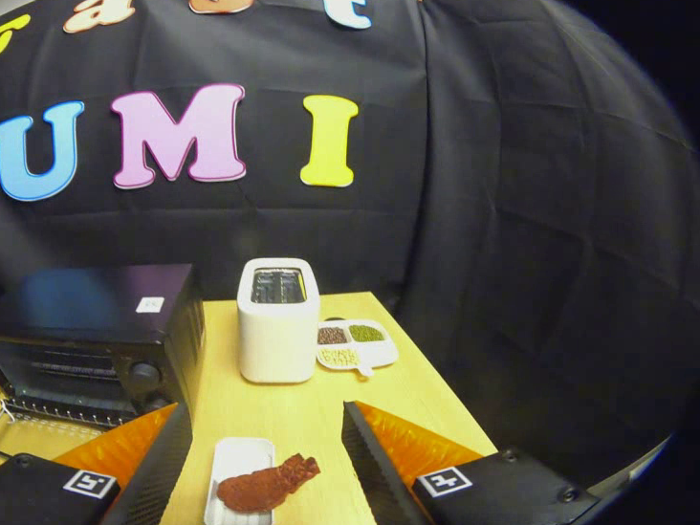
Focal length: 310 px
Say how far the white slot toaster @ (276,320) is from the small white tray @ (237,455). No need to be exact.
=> Approx. 21 cm.
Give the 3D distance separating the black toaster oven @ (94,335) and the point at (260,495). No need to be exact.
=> Approx. 26 cm.
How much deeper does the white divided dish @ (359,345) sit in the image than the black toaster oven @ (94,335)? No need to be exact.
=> Approx. 32 cm.
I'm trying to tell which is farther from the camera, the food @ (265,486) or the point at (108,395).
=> The point at (108,395).
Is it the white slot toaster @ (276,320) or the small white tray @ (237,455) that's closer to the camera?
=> The small white tray.
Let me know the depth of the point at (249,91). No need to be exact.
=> Approx. 69 cm.
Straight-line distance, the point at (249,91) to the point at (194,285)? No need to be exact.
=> Approx. 62 cm.
